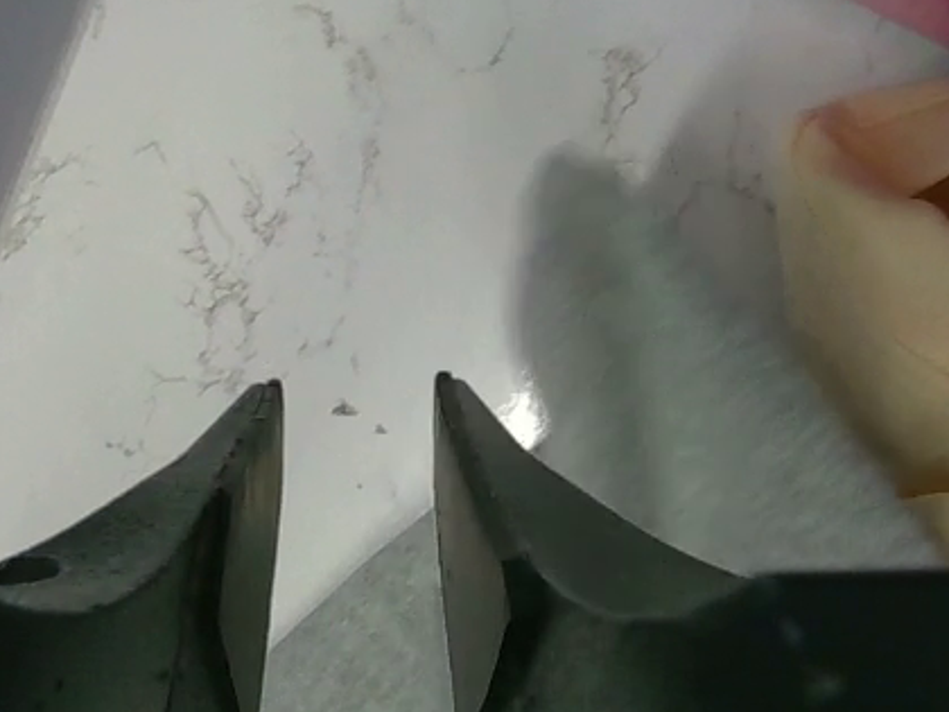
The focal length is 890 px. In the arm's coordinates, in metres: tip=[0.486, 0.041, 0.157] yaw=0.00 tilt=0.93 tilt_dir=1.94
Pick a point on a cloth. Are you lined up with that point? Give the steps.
Cloth: pixel (932, 322)
Going straight down, the gripper lands at: (556, 336)
Error right in the image ~ 0.093 m
Error up in the image ~ 0.011 m
Image right, in the arm's axes = (cos(yaw), sin(yaw)) = (cos(0.00), sin(0.00)) = (1.000, 0.000)
Image up, in the arm's axes = (-sin(yaw), cos(yaw)) = (0.000, 1.000)
Move = error right * image right + error up * image up = 0.093 * (1.000, 0.000) + 0.011 * (0.000, 1.000) = (0.093, 0.011) m
Goal = tip + move = (0.486, 0.041) + (0.093, 0.011) = (0.579, 0.052) m
Length of the move = sqrt(0.093**2 + 0.011**2) = 0.094 m
Lined up (within 0.02 m)? 0.094 >= 0.02, so no
